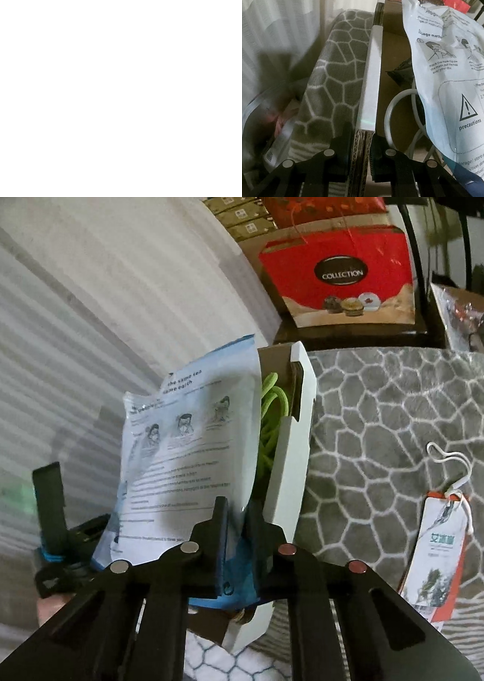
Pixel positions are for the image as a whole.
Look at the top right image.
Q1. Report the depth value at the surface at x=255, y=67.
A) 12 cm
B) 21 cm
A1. B

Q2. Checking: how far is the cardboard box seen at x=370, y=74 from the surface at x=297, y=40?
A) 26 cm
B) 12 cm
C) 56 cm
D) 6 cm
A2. A

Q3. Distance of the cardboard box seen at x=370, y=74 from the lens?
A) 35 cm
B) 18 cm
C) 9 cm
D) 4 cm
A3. C

